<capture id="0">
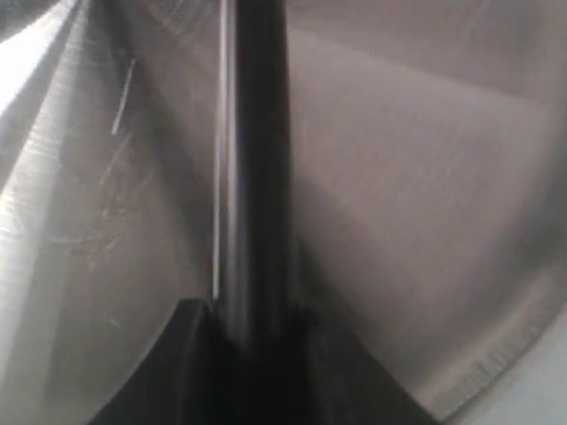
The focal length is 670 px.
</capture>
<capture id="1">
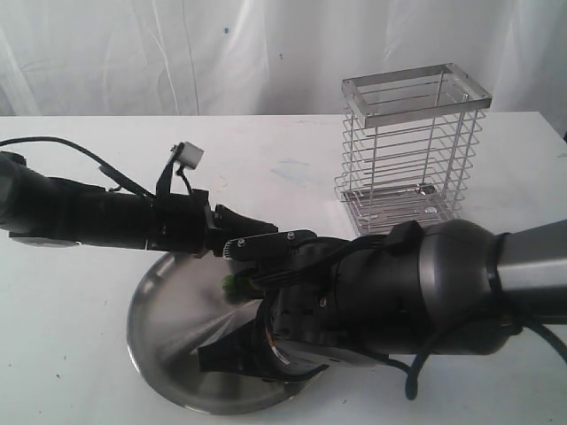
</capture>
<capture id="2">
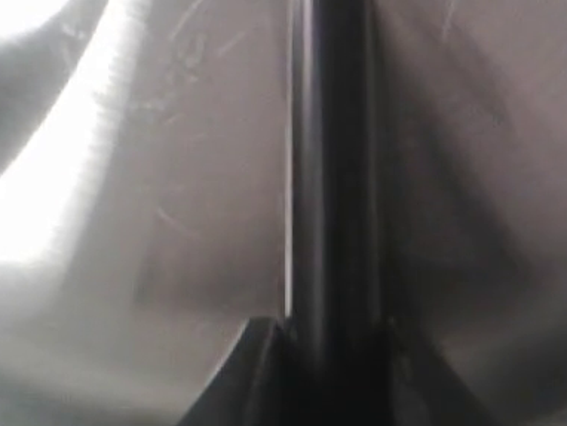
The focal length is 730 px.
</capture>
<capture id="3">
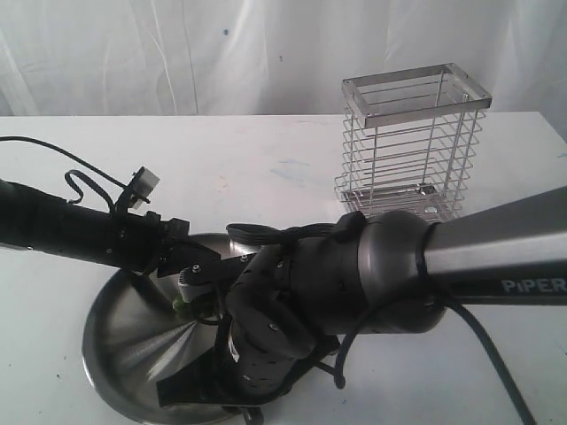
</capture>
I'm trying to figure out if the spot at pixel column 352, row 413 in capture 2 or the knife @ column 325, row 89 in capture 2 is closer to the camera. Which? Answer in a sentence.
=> The nearer one is the spot at pixel column 352, row 413 in capture 2.
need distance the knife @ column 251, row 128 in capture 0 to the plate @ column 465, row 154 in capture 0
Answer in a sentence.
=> My estimate is 6.6 centimeters.
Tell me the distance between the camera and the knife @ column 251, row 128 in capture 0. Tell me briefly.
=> About 11.7 centimeters from the camera.
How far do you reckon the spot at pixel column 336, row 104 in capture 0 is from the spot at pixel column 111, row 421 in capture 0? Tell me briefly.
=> Around 10.3 centimeters, point to point.
